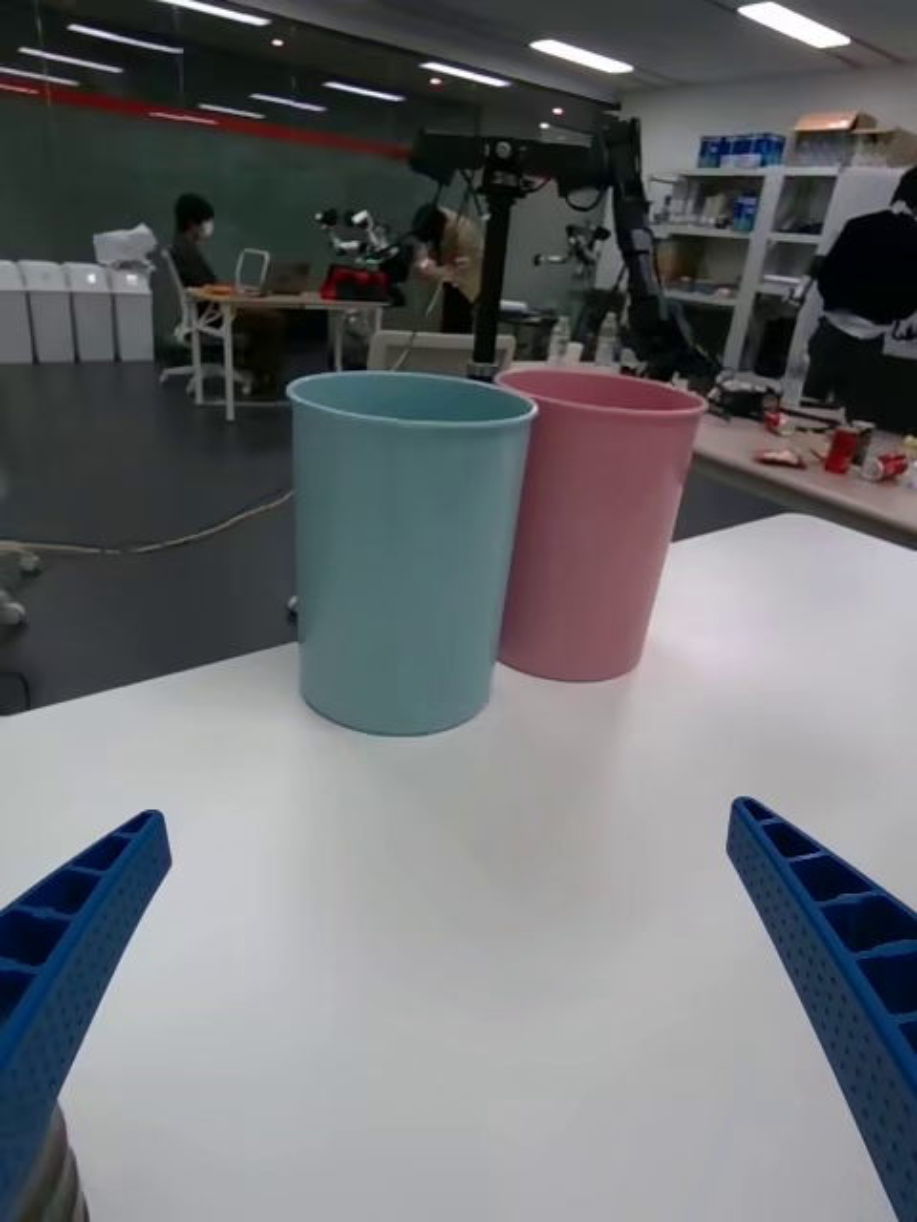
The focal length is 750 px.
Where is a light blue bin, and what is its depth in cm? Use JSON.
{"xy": [405, 520], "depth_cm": 44.9}
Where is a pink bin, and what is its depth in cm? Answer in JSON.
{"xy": [602, 485], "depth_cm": 53.2}
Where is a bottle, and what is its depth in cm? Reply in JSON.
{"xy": [562, 333], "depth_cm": 265.5}
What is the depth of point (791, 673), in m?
0.658
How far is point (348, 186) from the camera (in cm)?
679.4
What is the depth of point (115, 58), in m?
5.626
